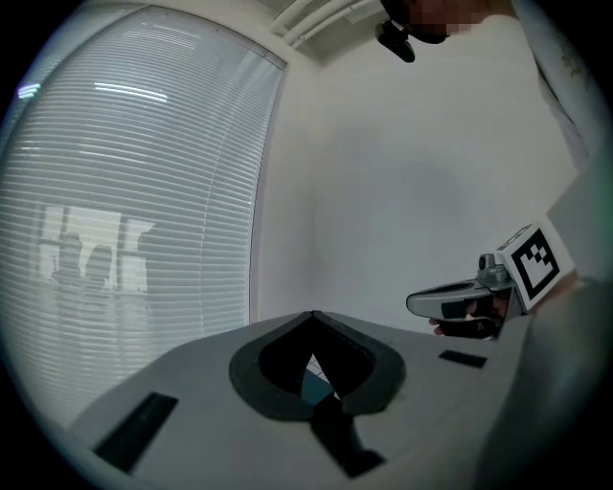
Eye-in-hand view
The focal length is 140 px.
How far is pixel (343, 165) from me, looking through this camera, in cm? Roughly 59.0 cm.
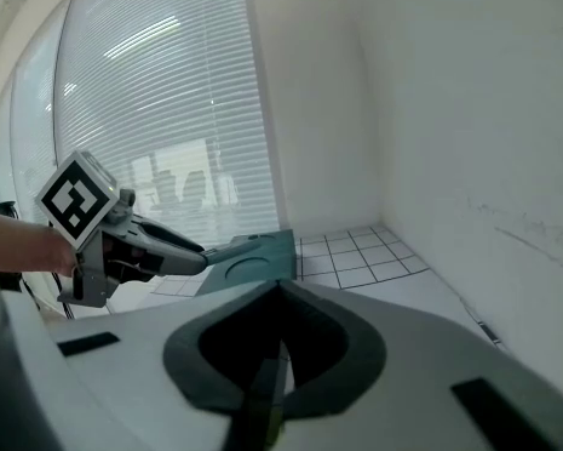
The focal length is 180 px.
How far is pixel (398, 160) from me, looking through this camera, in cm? Roughly 34.3 cm.
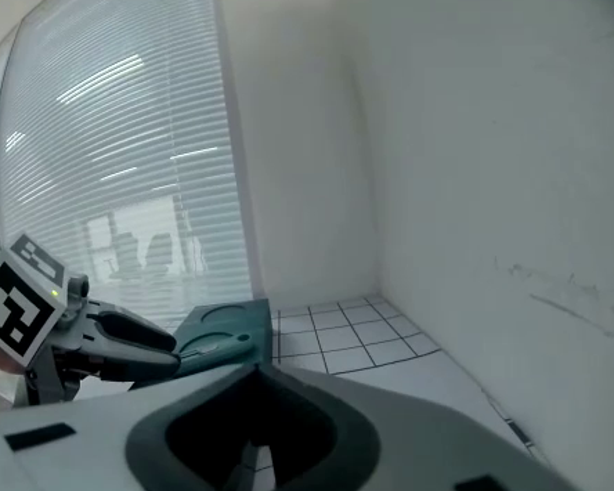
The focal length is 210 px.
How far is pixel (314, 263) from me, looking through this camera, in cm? Roughly 45.9 cm.
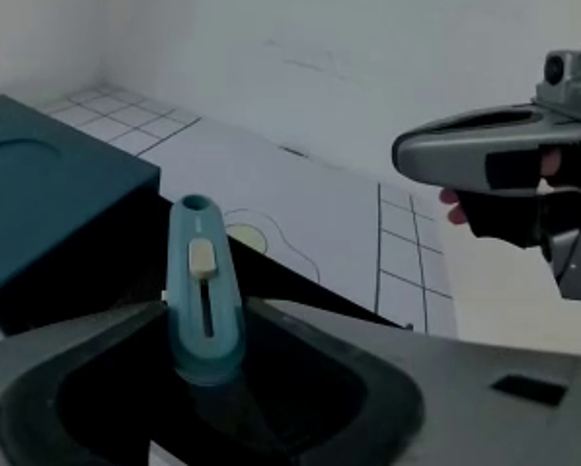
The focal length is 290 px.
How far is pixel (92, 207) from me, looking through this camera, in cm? Roughly 14.7 cm.
